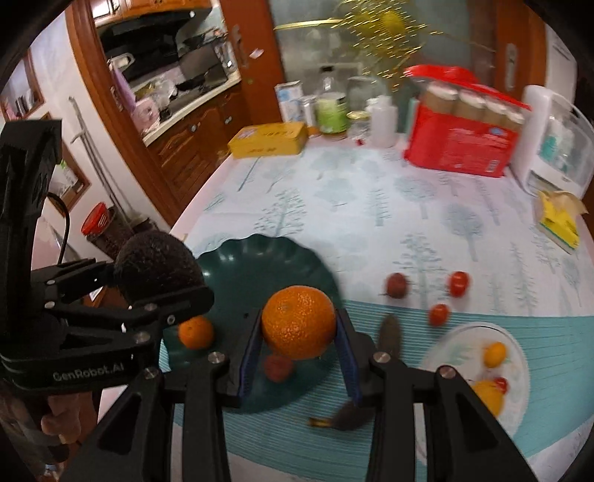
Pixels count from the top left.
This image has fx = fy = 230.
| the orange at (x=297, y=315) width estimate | 3.5 cm |
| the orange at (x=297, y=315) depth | 9.8 cm |
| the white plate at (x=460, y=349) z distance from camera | 20.7 cm |
